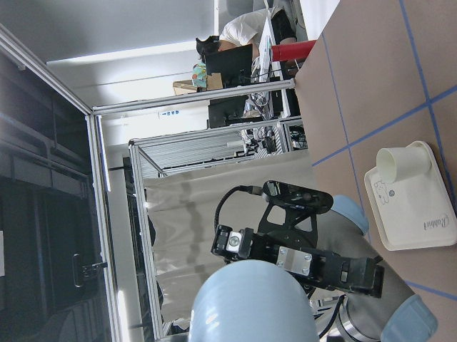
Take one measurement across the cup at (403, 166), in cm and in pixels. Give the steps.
True size ≈ 6.5 cm
Edge pixels: (402, 147), (404, 179)
Size in the image = sqrt((404 - 402)^2 + (179 - 147)^2) = 32 px
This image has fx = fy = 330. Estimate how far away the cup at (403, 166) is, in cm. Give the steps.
Depth = focal length * true size / size in the image = 330 * 6.5 / 32 = 67.0 cm
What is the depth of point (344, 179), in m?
1.128
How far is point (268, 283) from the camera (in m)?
0.248
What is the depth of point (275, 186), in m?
0.383
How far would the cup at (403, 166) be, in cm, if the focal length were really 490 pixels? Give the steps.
Depth = focal length * true size / size in the image = 490 * 6.5 / 32 = 99.5 cm
